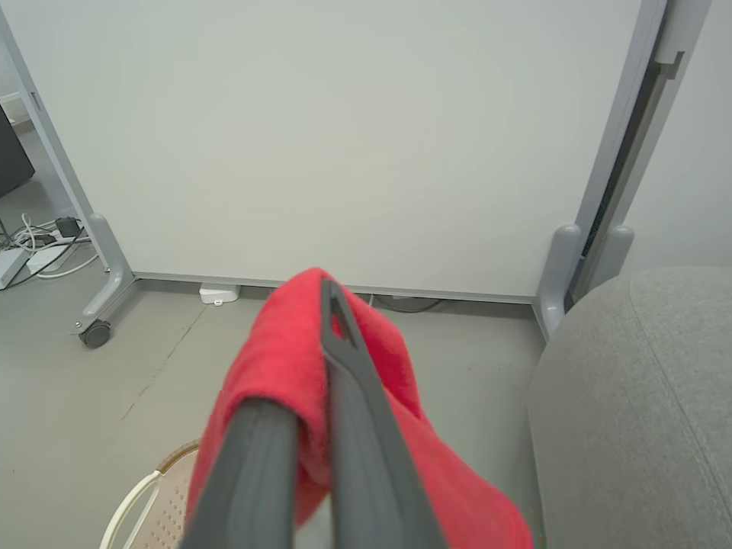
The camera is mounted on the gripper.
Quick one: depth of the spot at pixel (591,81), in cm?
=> 53.2cm
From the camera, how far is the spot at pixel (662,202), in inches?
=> 24.7in
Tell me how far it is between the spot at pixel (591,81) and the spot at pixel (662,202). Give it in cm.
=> 23.7cm
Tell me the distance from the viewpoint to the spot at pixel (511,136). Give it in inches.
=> 23.1in
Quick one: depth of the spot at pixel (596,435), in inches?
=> 13.4in
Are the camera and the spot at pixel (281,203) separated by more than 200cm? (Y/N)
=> N
